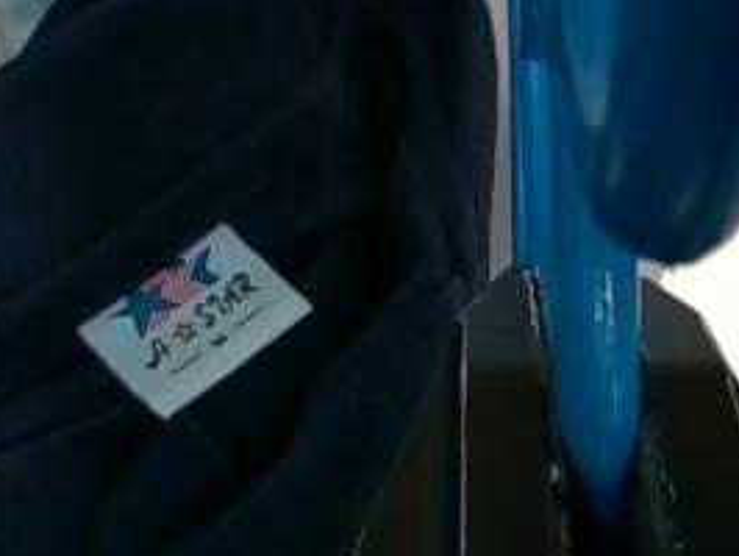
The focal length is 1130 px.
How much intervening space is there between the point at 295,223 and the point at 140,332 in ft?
0.111

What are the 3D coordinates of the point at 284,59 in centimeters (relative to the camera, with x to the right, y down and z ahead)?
(-1.6, -4.3, 22.1)

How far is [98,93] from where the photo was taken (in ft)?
0.683

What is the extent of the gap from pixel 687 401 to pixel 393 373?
12.9cm

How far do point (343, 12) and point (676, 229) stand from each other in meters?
0.177

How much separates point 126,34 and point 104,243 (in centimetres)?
4.2

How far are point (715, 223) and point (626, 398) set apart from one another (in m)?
0.019

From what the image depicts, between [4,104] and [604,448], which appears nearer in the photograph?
[604,448]

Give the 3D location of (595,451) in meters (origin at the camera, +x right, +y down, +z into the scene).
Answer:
(0.015, 0.011, 0.075)

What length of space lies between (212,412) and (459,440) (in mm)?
122

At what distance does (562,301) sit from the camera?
0.079 meters

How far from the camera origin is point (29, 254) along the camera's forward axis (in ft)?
0.646

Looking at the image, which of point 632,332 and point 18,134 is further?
point 18,134

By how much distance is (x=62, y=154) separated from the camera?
0.203 meters

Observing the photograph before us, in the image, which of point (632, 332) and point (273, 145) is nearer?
point (632, 332)

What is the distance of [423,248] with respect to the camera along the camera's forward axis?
215mm

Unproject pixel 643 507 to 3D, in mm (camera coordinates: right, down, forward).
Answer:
(17, 14, 72)

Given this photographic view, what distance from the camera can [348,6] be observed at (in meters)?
0.229

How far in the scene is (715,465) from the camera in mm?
72

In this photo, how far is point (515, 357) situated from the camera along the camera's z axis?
0.080m

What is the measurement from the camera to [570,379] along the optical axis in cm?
7.7
